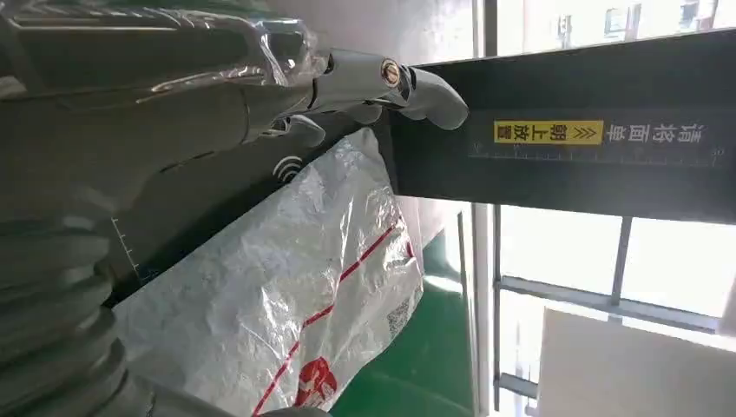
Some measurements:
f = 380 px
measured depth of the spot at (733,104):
25 cm.
